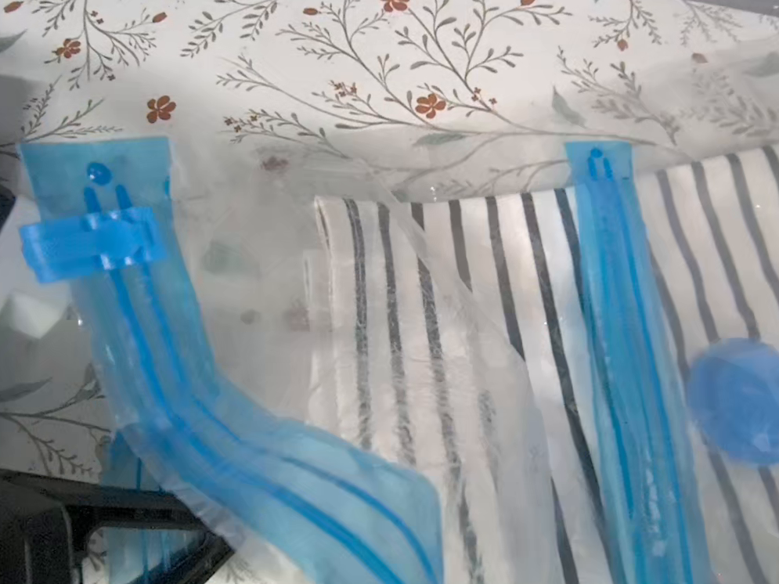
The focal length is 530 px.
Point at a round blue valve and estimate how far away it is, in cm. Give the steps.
Pixel: (750, 400)
Opposite edges: (725, 454), (777, 350)
Size in the image = sqrt((777 - 725)^2 + (454 - 350)^2) = 116 px
Actual size ≈ 5.7 cm
Distance from the camera = focal length * actual size / size in the image = 530 * 5.7 / 116 = 26.0 cm
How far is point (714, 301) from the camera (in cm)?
26.1
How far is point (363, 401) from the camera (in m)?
0.240
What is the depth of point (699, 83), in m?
0.310
